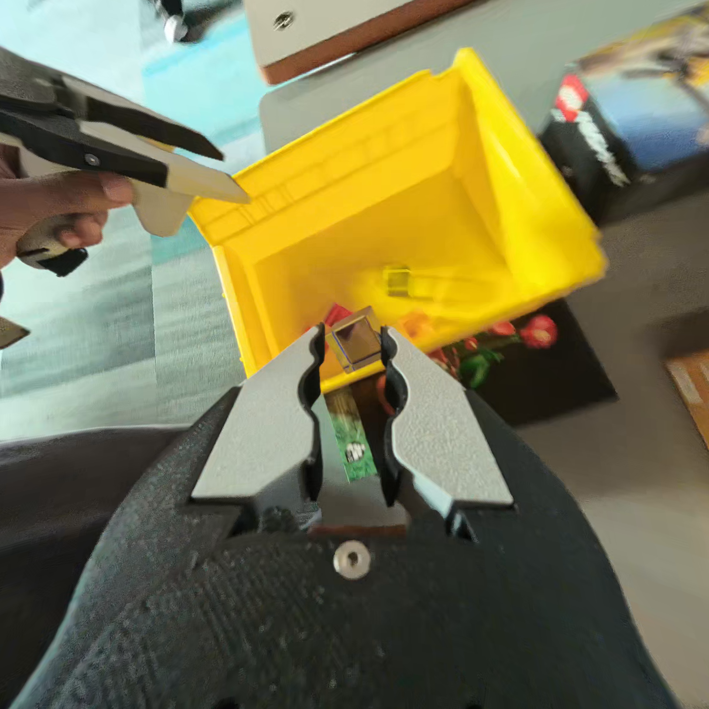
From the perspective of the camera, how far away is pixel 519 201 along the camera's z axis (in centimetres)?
24.6

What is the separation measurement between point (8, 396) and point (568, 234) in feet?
7.305

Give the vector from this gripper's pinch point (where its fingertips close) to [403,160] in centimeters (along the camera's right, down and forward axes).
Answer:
(5.1, -18.8, 15.7)

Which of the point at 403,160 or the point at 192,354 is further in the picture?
the point at 192,354

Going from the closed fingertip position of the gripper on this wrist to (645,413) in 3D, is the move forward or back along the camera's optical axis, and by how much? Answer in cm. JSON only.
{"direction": "forward", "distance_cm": 15.1}

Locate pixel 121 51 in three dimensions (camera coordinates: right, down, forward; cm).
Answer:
(-137.4, -178.7, 175.2)

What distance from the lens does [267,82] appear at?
19.66 inches

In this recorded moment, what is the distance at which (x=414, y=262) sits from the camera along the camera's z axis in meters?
0.322

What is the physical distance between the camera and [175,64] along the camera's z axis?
5.332 ft

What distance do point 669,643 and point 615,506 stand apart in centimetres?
11.6

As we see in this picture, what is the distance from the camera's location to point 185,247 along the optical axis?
137.5 cm

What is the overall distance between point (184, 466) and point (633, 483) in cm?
40.2

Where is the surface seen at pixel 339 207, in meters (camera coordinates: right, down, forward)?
(-0.017, -0.167, 0.338)

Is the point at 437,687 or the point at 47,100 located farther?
the point at 47,100

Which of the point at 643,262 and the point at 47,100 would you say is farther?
the point at 643,262

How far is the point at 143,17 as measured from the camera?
69.36 inches

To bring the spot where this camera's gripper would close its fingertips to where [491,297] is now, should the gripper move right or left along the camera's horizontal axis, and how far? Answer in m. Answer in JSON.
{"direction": "right", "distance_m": 0.137}

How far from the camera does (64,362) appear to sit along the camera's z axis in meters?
1.406

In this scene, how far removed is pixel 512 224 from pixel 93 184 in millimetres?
313

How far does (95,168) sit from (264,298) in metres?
0.201

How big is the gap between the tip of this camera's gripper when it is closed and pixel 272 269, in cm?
24.9

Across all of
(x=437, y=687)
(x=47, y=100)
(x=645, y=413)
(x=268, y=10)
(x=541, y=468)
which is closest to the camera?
(x=437, y=687)

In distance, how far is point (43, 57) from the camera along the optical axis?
191.7 centimetres

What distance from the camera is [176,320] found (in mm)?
1309

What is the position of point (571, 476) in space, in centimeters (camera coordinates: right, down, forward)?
(22.4, 12.6, 30.8)

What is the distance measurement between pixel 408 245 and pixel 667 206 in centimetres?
29.4

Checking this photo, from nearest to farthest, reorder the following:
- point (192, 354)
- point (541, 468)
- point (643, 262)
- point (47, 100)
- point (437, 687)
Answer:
point (437, 687) → point (541, 468) → point (47, 100) → point (643, 262) → point (192, 354)
